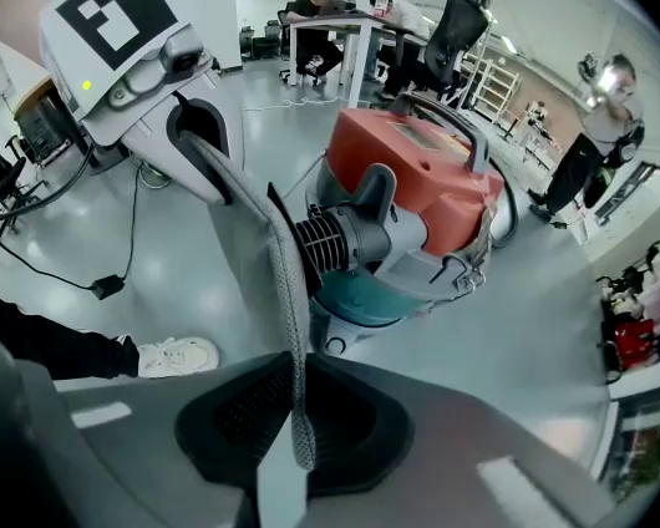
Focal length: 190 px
Q1. What depth would a depth sensor at the camera report for the spot at pixel <161, 231> (mm)? Leave out the unit.
A1. 513

Q2. From the camera, how far is the spot at pixel <221, 353> (mm)? Leave out the unit.
A2. 396

Q3. Which is further off, the spot at pixel <153, 248> or the spot at pixel <274, 150>?
A3. spot at pixel <274, 150>

Q4. Quick one: the spot at pixel <254, 138> or the spot at pixel <367, 206>, which is farther out from the camera?
A4. spot at pixel <254, 138>

